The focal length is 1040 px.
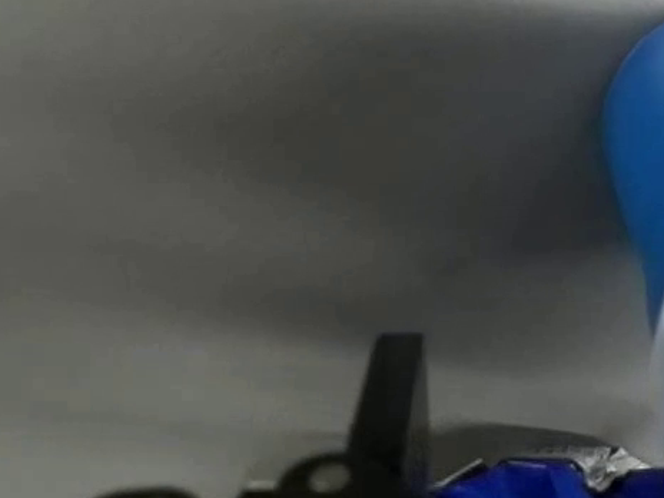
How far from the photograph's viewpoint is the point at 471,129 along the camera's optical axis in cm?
25.6

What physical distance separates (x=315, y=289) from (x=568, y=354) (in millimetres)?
71

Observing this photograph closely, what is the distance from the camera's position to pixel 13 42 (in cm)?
24.9

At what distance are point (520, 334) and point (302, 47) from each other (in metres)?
0.095

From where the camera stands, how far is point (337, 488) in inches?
4.38

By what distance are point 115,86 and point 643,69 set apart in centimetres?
12.2

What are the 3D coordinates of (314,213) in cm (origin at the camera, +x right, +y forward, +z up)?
(-0.4, 26.4, 0.9)

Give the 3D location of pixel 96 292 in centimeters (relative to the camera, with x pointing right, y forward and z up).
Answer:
(-5.7, 27.3, -1.1)

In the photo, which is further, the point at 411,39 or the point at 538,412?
the point at 538,412

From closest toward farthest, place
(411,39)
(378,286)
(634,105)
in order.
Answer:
(634,105) → (411,39) → (378,286)

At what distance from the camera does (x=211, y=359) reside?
0.280 m

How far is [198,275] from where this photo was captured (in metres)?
0.271

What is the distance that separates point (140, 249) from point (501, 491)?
0.107m

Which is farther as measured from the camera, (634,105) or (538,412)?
(538,412)

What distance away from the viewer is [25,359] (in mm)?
280

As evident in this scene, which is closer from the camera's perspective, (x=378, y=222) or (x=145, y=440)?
(x=378, y=222)

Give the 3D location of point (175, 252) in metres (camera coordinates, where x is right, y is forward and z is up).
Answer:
(-0.038, 0.269, -0.001)

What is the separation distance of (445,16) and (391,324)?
82mm

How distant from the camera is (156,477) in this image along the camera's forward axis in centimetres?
29.4

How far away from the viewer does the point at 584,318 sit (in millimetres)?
275

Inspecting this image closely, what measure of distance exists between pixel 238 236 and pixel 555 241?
0.081 m

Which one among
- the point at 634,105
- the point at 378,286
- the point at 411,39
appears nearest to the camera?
the point at 634,105

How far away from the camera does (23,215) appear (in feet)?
0.871
